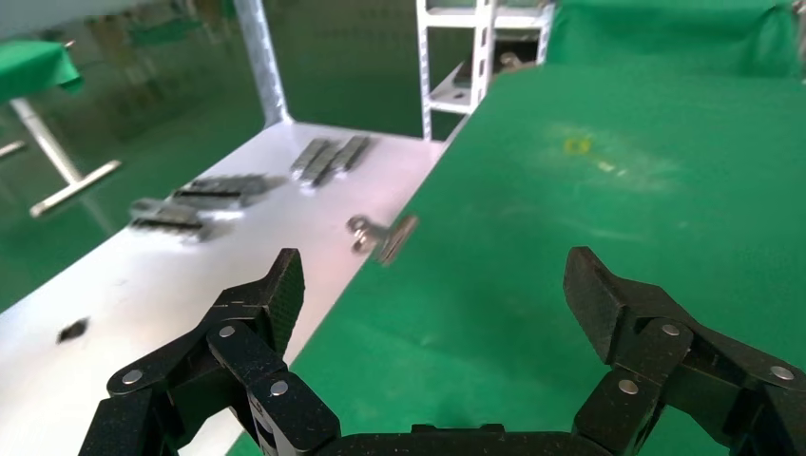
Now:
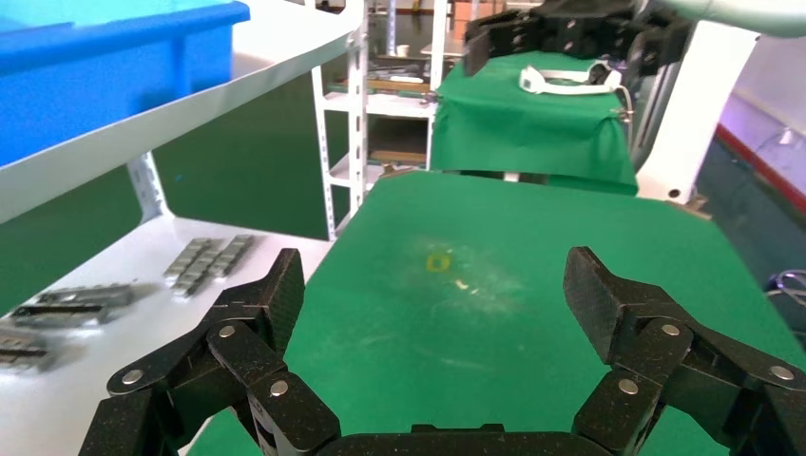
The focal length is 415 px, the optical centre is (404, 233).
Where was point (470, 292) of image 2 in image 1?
[616, 172]
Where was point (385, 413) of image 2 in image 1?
[535, 274]
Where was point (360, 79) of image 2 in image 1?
out of view
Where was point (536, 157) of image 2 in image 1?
[674, 62]
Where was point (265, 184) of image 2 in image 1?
[362, 117]
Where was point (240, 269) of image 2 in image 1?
[360, 165]
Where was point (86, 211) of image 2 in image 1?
[206, 144]
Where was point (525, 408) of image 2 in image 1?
[695, 279]
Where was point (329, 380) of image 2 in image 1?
[471, 242]
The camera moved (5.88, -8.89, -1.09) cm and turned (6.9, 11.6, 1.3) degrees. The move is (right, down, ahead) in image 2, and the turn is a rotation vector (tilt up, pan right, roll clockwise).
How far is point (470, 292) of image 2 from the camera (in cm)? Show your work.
In image 1: (616, 172)
Lens distortion: small
Without the rotation = (616, 172) rotated by (-6.9, -11.6, -1.3) degrees = (516, 222)
Shift in y = 222 - 292 = -70 px
Pixels from centre = 222 - 233 = -11 px
Depth = (focal length * move down - pixels from centre * move ahead) / shift = (415 * (-8.89) - (-11) * (-1.09)) / (-70) = (-3689.35 - 11.99) / (-70) = -3701.34 / (-70) = 52.9 cm
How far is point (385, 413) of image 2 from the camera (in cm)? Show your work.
In image 1: (535, 274)
Lens distortion: small
Without the rotation = (535, 274) rotated by (-6.9, -11.6, -1.3) degrees = (450, 321)
Shift in y = 321 - 413 = -92 px
Pixels from centre = 321 - 233 = 88 px
Depth = (focal length * move down - pixels from centre * move ahead) / shift = (415 * (-8.89) - 88 * (-1.09)) / (-92) = (-3689.35 - (-95.92)) / (-92) = -3593.43 / (-92) = 39.1 cm
